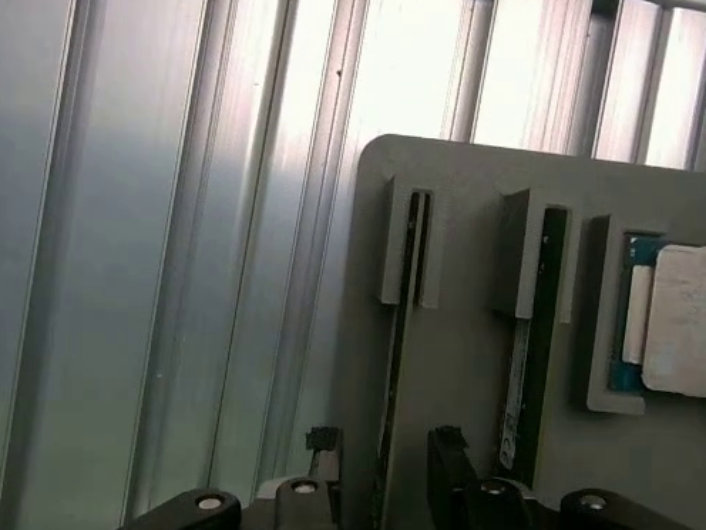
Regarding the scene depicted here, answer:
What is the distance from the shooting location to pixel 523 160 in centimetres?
17.1

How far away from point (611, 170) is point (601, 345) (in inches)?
2.12

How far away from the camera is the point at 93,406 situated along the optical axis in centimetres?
17.3

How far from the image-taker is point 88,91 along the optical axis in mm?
173

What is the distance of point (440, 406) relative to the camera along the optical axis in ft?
0.557

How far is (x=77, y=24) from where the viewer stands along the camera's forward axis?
0.569ft

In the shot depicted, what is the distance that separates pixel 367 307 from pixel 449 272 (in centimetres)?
2.7

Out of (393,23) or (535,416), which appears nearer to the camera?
(535,416)

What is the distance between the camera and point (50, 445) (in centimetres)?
17.3

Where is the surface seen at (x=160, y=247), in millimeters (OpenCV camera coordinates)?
(-60, -6, 174)

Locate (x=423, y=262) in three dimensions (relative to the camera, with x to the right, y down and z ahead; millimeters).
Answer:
(19, -1, 149)

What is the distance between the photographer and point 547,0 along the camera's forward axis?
0.579 feet

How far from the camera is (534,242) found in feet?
0.484

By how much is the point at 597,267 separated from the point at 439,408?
0.063 m

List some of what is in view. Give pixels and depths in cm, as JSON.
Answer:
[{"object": "processor", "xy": [703, 322], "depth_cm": 15.9}, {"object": "grey holder", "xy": [464, 207], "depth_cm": 17.0}, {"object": "ram", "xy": [397, 349], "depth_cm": 15.4}, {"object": "ribbed aluminium table", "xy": [113, 277], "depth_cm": 17.3}]

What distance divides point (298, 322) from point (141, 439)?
0.061m

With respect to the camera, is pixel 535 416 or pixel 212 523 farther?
pixel 535 416

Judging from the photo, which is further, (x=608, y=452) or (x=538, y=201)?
(x=608, y=452)
